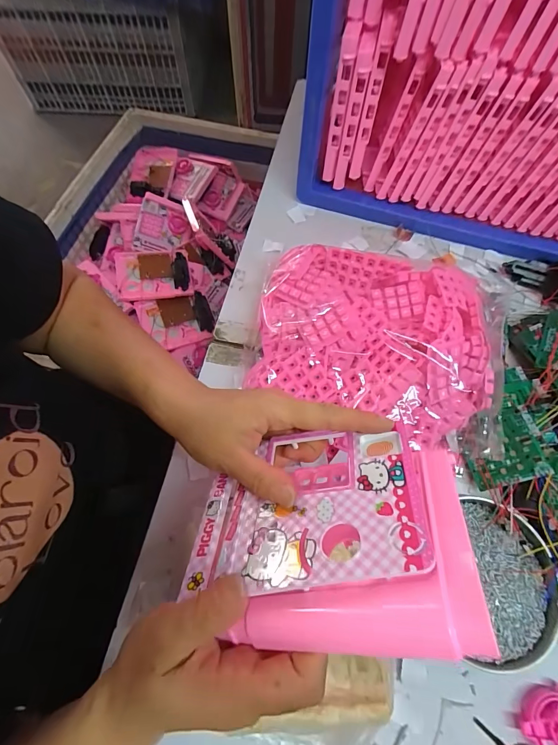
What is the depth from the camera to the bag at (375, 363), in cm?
38.1
